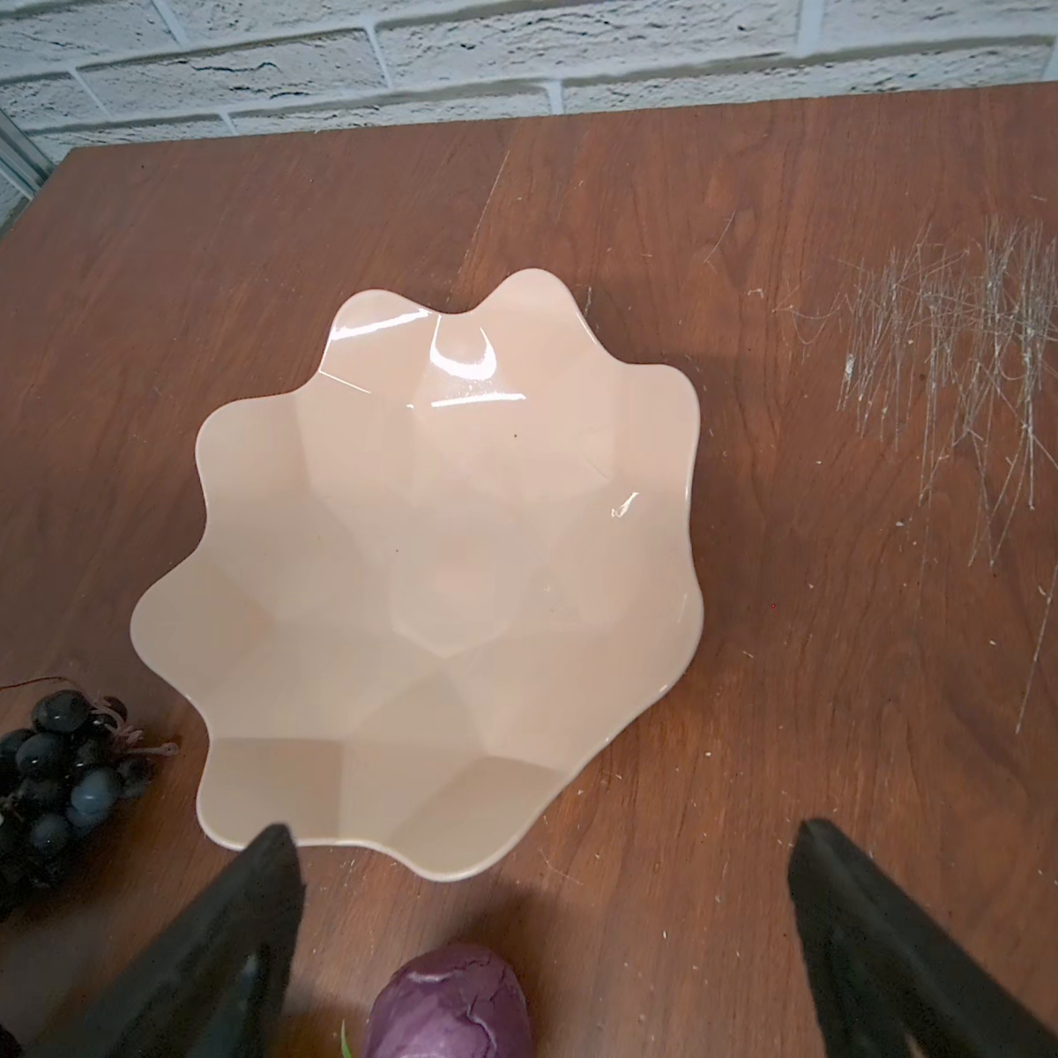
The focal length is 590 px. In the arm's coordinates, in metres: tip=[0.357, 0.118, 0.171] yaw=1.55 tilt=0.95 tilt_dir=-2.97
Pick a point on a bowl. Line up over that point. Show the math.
Bowl: pixel (428, 611)
Going straight down, the gripper lands at: (647, 838)
Gap right in the picture ~ -0.100 m
Gap up in the picture ~ 0.095 m
Picture right, in the arm's axes = (cos(yaw), sin(yaw)) = (cos(1.55), sin(1.55)) = (0.021, 1.000)
Picture up, in the arm's axes = (-sin(yaw), cos(yaw)) = (-1.000, 0.021)
Move = gap right * picture right + gap up * picture up = -0.100 * (0.021, 1.000) + 0.095 * (-1.000, 0.021) = (-0.097, -0.098) m
Target = tip + move = (0.357, 0.118) + (-0.097, -0.098) = (0.260, 0.020) m
Distance to move = sqrt((-0.097)**2 + (-0.098)**2) = 0.138 m
Lined up before moving (within 0.02 m)? 0.138 >= 0.02, so no
